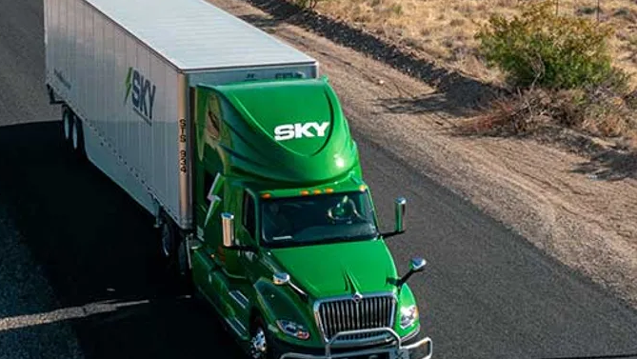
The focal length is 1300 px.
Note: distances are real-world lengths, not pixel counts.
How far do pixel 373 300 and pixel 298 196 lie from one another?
6.54ft

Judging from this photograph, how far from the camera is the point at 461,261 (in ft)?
71.8

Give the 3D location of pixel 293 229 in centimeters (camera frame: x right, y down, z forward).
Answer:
(-34, 68, 1781)

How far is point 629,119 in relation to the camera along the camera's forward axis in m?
29.8

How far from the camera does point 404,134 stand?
29394 mm

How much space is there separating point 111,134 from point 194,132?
4.36m

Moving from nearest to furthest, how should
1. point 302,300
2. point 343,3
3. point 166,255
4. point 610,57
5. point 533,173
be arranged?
point 302,300 < point 166,255 < point 533,173 < point 610,57 < point 343,3

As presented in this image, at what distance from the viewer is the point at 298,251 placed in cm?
1754

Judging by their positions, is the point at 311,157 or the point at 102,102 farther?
the point at 102,102

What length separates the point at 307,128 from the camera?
60.2 ft

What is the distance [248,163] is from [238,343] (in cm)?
251

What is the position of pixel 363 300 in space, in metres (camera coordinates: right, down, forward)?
(0.57, 1.56, 16.79)

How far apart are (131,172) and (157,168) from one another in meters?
1.83

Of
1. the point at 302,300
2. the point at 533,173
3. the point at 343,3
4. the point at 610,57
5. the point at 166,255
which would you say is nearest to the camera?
the point at 302,300

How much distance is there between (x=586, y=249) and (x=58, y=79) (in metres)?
11.7

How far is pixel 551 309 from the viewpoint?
2001cm

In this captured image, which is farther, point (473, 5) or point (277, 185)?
point (473, 5)

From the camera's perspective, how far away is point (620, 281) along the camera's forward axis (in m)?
21.3

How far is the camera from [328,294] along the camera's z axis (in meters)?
16.7

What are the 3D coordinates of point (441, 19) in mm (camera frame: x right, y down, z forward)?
(3805, -4975, 41087)

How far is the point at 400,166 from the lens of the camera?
27.1 m

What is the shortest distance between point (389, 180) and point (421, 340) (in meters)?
9.21

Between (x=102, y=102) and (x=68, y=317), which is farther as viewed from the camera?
(x=102, y=102)
